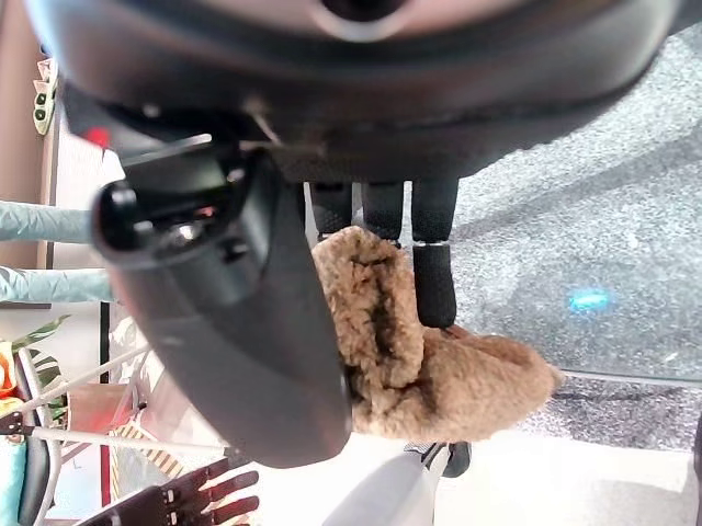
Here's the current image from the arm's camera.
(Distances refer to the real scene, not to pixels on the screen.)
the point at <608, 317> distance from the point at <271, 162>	54 centimeters
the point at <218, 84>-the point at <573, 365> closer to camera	the point at <218, 84>
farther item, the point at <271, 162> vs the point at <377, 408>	the point at <377, 408>
